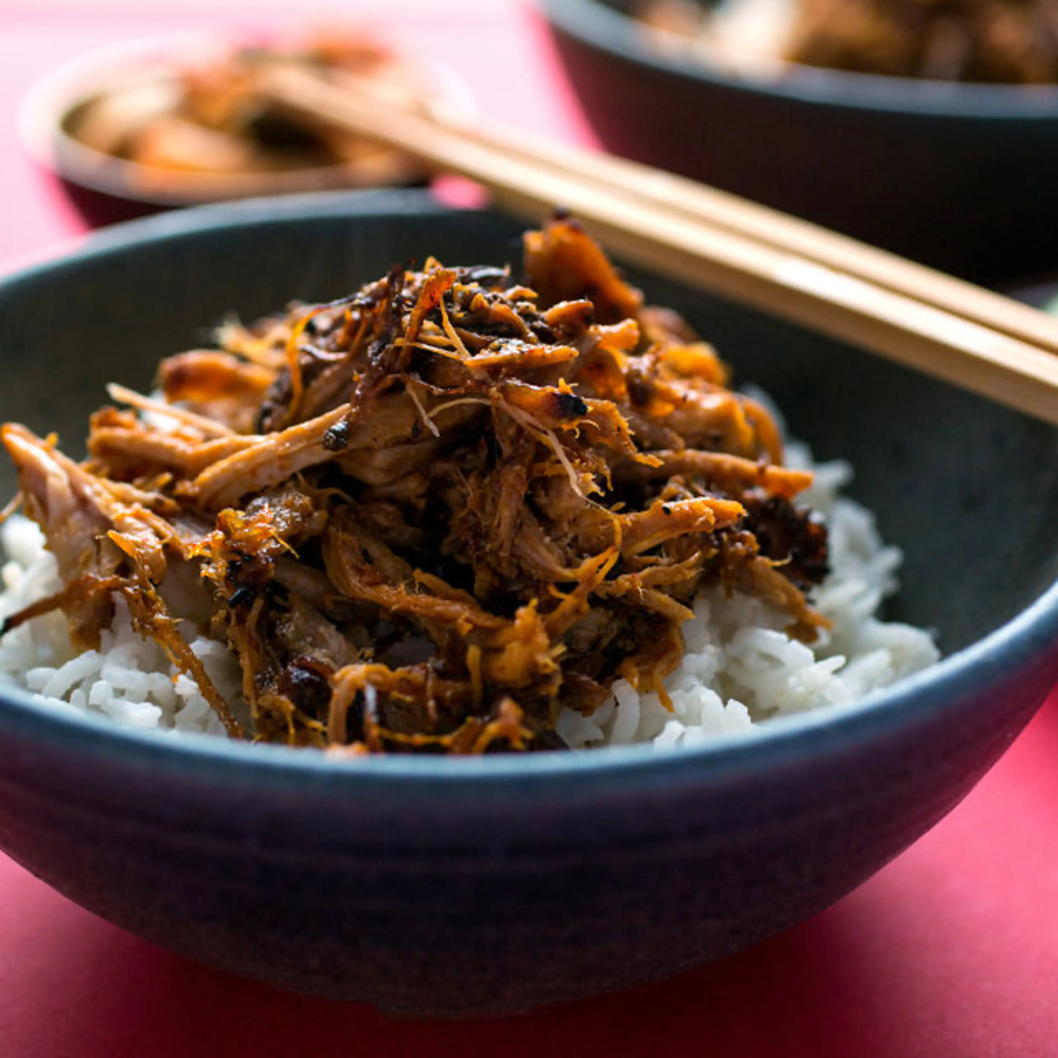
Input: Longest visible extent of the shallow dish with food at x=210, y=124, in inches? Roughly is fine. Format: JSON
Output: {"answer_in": 5}
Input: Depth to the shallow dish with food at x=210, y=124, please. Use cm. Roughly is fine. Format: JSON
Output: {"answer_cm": 55}
